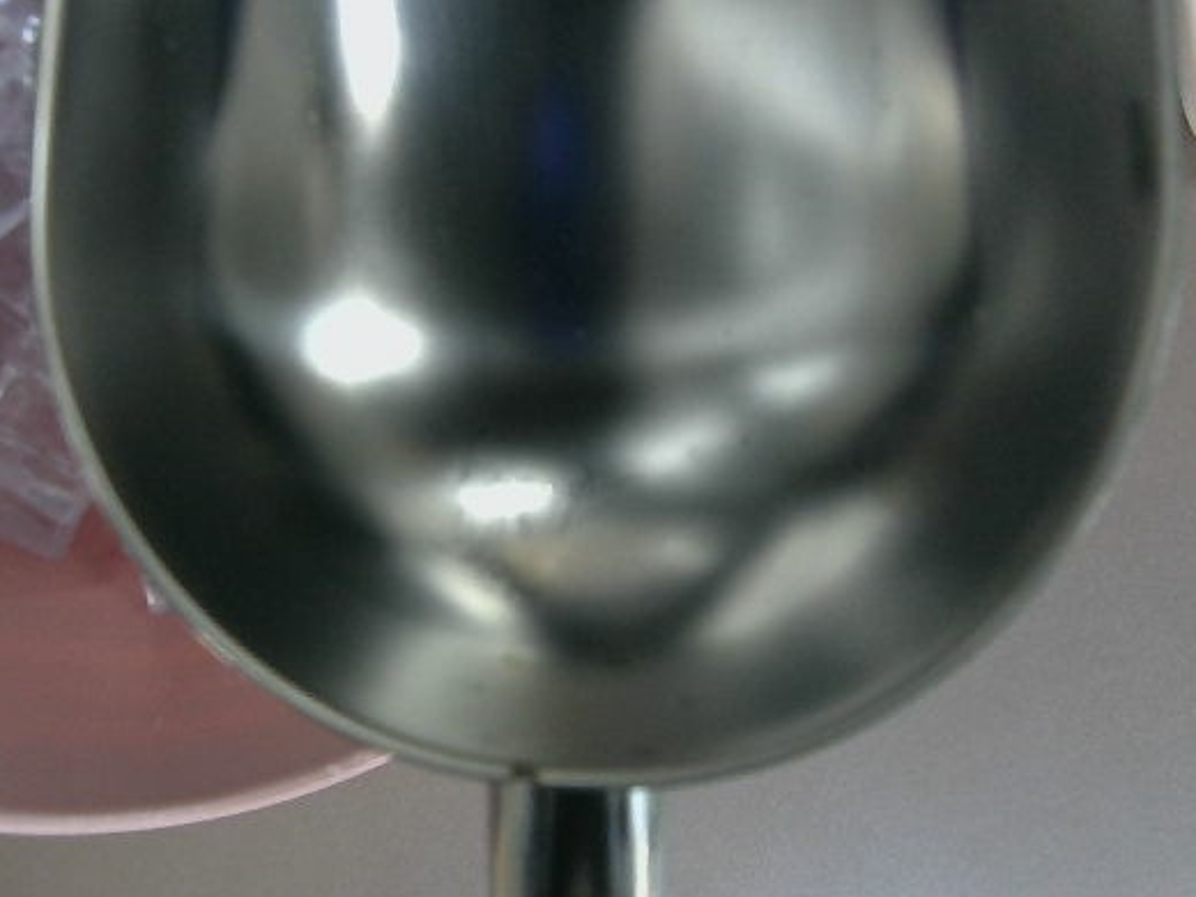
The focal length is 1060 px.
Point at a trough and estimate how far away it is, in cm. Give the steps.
Pixel: (599, 311)
Edge pixels: (70, 423), (1130, 423)
Size in the image = 1130 − 70 = 1060 px
Real size ≈ 12.0 cm
Distance = focal length × real size ÷ size in the image = 1060 × 12.0 ÷ 1060 = 12.0 cm
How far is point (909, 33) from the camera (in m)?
0.12
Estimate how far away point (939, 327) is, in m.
0.12
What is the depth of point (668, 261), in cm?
12.4
